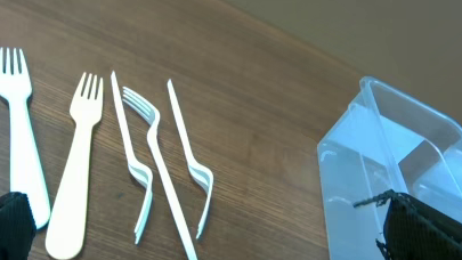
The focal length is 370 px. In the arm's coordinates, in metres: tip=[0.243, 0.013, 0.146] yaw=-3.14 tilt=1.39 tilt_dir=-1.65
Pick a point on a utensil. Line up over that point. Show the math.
Utensil: at (66, 228)
Spot straight below the gripper: below the picture
Offset right in the picture ≈ -0.025 m
Offset up in the picture ≈ 0.073 m
Picture right, in the arm's axes = (cos(yaw), sin(yaw)) = (cos(-3.14), sin(-3.14)) = (-1.000, -0.002)
Picture up, in the arm's axes = (-sin(yaw), cos(yaw)) = (0.002, -1.000)
Move = offset right × picture right + offset up × picture up = -0.025 × (-1.000, -0.002) + 0.073 × (0.002, -1.000) = (0.025, -0.073) m
New position = tip + move = (0.243, 0.013) + (0.025, -0.073) = (0.268, -0.060) m
Distance to move = √(0.025² + (-0.073)²) = 0.077 m
Lined up already (within 0.02 m)? 0.077 ≥ 0.02, so no
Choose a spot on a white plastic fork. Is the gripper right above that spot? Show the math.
White plastic fork: at (135, 100)
Spot straight below the gripper: below the picture
Offset right in the picture ≈ -0.003 m
Offset up in the picture ≈ 0.208 m
Picture right, in the arm's axes = (cos(yaw), sin(yaw)) = (cos(-3.14), sin(-3.14)) = (-1.000, -0.002)
Picture up, in the arm's axes = (-sin(yaw), cos(yaw)) = (0.002, -1.000)
Move = offset right × picture right + offset up × picture up = -0.003 × (-1.000, -0.002) + 0.208 × (0.002, -1.000) = (0.003, -0.208) m
New position = tip + move = (0.243, 0.013) + (0.003, -0.208) = (0.246, -0.195) m
Distance to move = √(0.003² + (-0.208)²) = 0.208 m
Lined up (within 0.02 m)? 0.208 ≥ 0.02, so no
